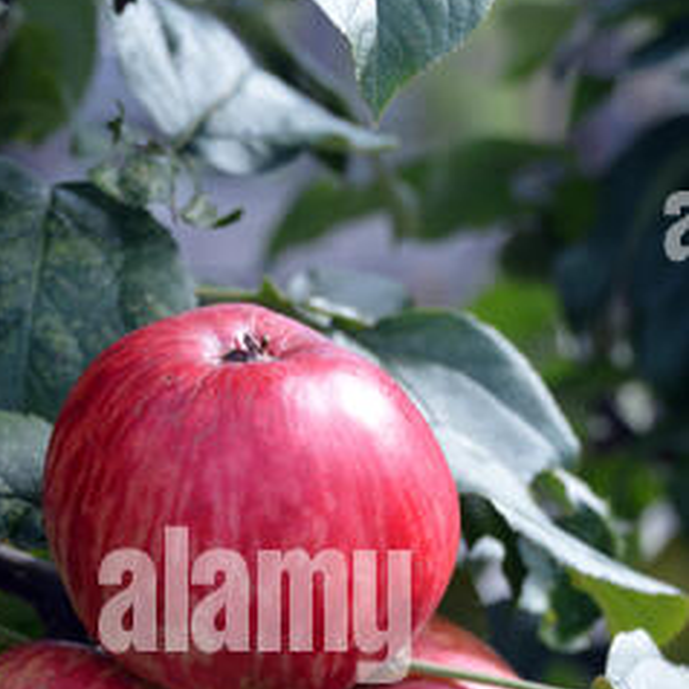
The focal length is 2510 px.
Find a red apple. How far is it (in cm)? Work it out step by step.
Pixel: (247, 496)
Edges: (82, 377), (421, 626)
Size in pixels = √((421 − 82)² + (626 − 377)²) = 421 px
Physical size ≈ 7.3 cm
Distance from the camera = focal length × physical size / size in pixels = 2510 × 7.3 / 421 = 43.5 cm
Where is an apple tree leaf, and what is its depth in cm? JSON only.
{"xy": [33, 282], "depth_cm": 51.6}
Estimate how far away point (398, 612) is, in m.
0.441
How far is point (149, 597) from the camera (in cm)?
43.0
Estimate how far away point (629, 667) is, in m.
0.460
